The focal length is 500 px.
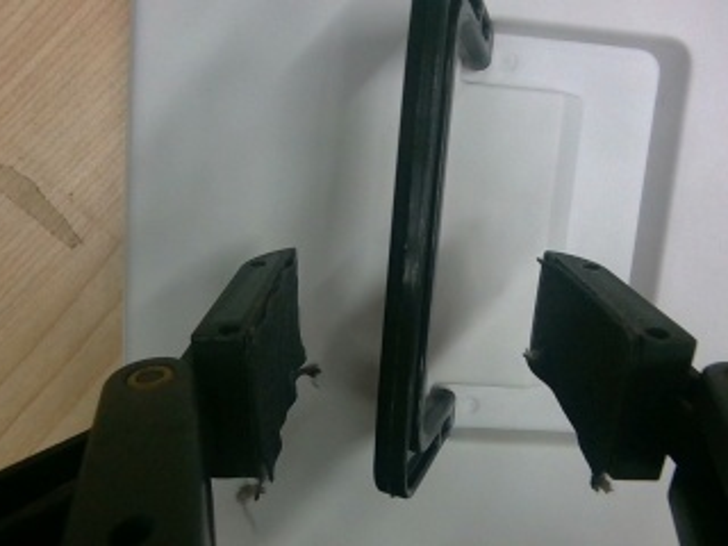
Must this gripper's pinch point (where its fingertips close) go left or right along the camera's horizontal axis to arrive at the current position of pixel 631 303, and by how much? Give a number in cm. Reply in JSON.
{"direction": "right", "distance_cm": 3.2}

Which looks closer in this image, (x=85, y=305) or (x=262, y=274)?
(x=262, y=274)

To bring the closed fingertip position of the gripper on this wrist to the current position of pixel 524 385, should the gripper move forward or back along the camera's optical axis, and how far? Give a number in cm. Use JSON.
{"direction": "forward", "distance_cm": 3.0}

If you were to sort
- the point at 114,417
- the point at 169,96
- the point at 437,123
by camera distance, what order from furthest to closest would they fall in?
the point at 169,96 → the point at 437,123 → the point at 114,417

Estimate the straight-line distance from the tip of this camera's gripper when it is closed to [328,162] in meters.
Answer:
0.05

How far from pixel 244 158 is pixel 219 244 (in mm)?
25

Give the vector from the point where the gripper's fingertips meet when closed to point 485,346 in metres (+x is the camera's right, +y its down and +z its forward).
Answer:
(0.023, 0.014, 0.028)

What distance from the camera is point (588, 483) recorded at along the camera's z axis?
14.6cm

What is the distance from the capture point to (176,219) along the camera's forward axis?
0.448 ft

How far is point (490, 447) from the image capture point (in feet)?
0.47

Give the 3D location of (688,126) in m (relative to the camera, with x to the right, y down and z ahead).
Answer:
(0.090, -0.041, 0.134)

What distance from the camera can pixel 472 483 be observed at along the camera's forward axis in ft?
0.48

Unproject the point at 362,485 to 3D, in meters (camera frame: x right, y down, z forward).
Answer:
(0.000, 0.063, 0.147)

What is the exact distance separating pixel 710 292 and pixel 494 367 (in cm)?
6.6

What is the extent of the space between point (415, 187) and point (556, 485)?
0.11 metres

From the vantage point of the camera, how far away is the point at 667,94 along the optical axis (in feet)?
0.44

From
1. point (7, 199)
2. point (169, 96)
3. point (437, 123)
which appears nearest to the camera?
point (437, 123)

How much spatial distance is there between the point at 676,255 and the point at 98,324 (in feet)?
0.58

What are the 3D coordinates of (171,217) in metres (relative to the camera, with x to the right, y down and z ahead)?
(-0.053, -0.015, 0.137)

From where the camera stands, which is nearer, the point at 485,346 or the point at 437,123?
the point at 437,123

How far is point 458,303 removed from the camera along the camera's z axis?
0.460 feet

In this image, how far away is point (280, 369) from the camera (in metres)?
0.09

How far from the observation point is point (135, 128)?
13.3cm

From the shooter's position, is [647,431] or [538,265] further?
[538,265]

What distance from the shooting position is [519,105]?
134 mm

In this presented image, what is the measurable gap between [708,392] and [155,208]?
0.13m

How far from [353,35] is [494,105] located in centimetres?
4.3
